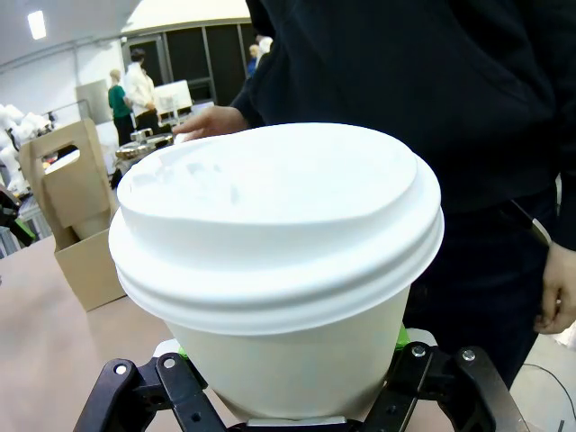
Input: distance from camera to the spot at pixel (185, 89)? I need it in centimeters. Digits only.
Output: 461.8
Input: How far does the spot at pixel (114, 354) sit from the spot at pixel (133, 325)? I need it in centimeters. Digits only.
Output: 4.7
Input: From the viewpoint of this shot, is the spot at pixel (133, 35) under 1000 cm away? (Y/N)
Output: Y
